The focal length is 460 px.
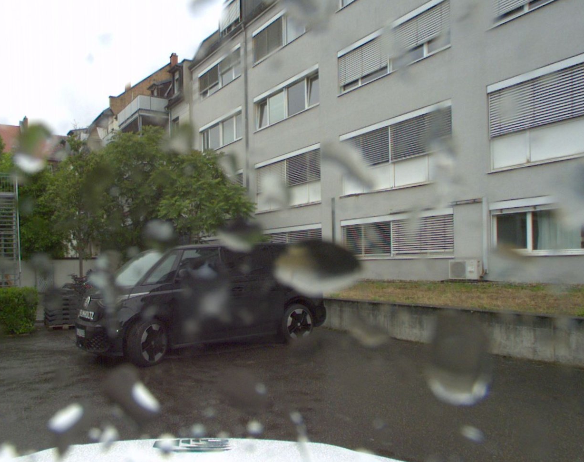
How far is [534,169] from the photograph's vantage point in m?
13.1

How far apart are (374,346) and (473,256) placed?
6774mm

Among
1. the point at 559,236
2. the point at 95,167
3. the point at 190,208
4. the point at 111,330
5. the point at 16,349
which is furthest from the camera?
the point at 190,208

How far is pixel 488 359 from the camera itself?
7.45 m

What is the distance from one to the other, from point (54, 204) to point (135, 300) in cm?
1354

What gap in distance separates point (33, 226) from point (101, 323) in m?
16.5

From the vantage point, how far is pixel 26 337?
930 cm

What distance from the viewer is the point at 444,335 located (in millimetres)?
8417

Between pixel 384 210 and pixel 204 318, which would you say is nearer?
pixel 204 318

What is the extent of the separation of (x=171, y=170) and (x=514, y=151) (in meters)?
13.7

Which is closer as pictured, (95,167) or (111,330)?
(111,330)

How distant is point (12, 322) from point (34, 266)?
1344 cm

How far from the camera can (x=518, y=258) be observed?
13.3 meters

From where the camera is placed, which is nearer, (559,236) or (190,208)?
(559,236)

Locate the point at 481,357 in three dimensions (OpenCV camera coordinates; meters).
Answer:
(2.71, 1.89, 7.64)

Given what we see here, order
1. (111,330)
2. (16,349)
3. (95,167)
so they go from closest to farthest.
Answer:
1. (111,330)
2. (16,349)
3. (95,167)

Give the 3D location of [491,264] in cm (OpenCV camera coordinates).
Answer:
(504, 92, 1377)

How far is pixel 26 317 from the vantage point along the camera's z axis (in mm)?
9374

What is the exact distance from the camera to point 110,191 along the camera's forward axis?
19001 millimetres

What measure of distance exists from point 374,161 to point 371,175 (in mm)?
492

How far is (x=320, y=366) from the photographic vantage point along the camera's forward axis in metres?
6.70

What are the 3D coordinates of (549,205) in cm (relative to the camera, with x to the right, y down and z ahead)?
(591, -55, 1289)

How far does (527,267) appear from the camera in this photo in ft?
43.2
